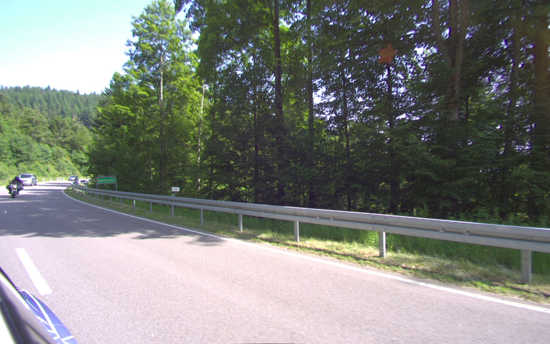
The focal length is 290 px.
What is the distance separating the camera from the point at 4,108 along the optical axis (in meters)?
79.6

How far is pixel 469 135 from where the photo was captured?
27.7 feet

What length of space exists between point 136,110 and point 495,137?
26945 mm

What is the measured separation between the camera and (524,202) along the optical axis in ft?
30.2

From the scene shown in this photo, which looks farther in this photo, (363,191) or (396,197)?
(363,191)

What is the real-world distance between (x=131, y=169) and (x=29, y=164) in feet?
237

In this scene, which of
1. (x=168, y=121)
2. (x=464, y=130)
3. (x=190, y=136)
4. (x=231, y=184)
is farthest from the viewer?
(x=168, y=121)

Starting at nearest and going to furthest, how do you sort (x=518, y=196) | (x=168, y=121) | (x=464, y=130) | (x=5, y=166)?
(x=464, y=130), (x=518, y=196), (x=168, y=121), (x=5, y=166)

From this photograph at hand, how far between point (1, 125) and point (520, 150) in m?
102

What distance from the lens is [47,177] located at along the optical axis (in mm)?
77188

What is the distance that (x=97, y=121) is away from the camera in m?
44.0

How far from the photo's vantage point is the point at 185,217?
41.6 ft

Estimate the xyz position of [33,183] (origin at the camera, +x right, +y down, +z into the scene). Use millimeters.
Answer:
(-38357, 1900, 46183)

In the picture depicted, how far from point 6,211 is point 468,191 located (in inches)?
730

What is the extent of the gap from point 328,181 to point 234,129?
7369 mm

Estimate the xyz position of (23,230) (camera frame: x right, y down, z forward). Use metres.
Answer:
(-7.10, 1.65, 8.19)

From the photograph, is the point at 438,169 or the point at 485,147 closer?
the point at 485,147

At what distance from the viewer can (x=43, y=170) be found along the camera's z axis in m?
78.8

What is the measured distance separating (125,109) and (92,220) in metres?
18.5

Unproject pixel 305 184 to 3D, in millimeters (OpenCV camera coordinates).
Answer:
(1275, 466, 10487)

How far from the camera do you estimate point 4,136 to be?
71303 millimetres

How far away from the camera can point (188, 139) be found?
115 ft

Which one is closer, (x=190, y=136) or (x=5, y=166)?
(x=190, y=136)
